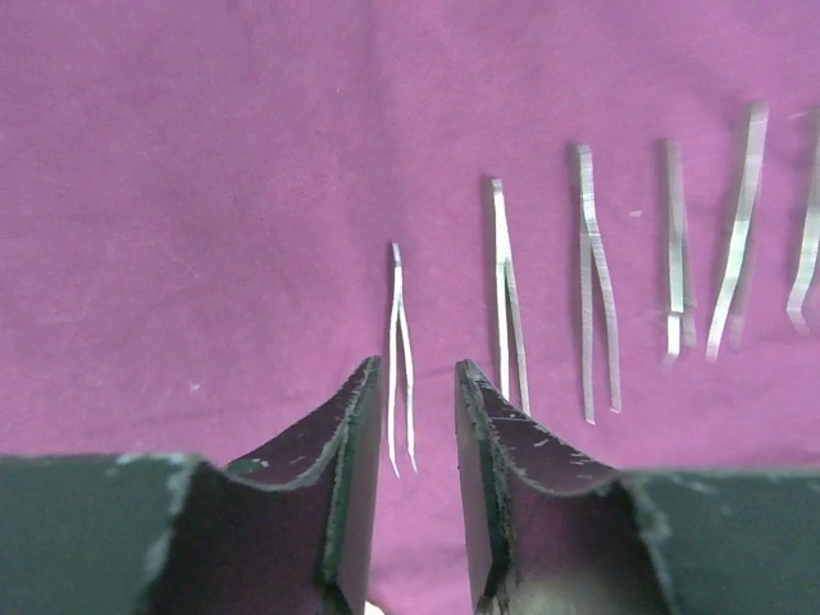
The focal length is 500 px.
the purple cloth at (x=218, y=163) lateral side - Left
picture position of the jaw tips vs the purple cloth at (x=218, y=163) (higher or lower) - Lower
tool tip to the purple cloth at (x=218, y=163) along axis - 8 centimeters
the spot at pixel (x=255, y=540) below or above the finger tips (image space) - Below
